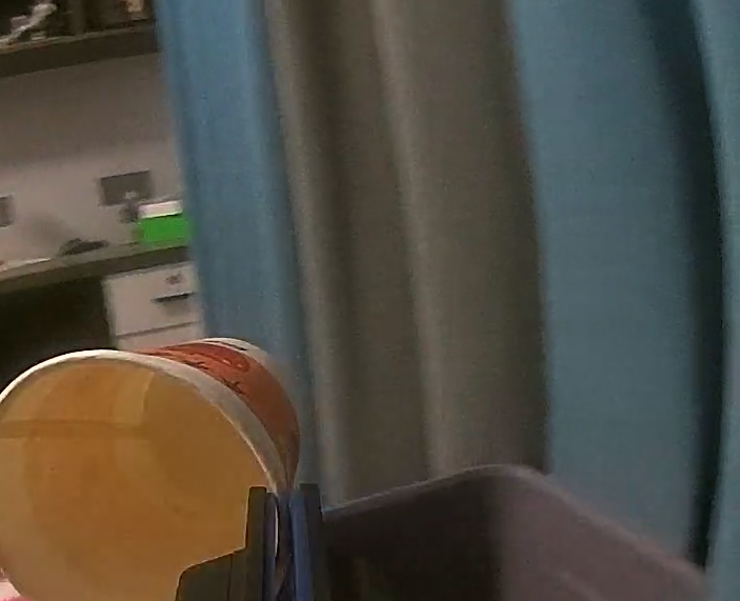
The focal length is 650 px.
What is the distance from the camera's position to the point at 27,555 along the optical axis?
125 millimetres

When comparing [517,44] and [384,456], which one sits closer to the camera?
[517,44]

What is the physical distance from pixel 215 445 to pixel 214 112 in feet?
3.17

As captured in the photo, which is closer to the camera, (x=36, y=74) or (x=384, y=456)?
(x=384, y=456)

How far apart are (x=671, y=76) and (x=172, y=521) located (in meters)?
0.31

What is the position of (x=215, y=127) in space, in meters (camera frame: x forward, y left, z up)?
(1.019, 0.246, 0.285)

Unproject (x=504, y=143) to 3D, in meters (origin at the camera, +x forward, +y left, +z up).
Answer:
(0.444, -0.096, 0.110)

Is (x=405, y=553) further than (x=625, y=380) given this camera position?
Yes

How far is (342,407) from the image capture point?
0.59 m

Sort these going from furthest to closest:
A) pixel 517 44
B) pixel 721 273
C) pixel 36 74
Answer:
1. pixel 36 74
2. pixel 517 44
3. pixel 721 273

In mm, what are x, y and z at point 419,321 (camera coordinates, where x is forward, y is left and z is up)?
(555, -42, -18)

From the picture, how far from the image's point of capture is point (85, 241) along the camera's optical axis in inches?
75.77

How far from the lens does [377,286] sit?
56.1cm

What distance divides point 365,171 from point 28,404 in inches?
17.52

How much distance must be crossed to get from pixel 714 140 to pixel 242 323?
86.5 cm

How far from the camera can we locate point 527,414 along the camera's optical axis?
0.48 m

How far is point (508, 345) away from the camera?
1.555 feet

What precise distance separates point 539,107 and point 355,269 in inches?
9.22

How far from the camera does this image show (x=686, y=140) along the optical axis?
302 millimetres

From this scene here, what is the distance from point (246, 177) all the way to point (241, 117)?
3.26 inches

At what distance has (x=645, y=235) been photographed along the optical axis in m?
0.33

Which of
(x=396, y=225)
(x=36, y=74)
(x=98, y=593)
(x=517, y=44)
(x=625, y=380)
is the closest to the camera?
(x=98, y=593)

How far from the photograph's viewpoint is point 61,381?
12.6 cm
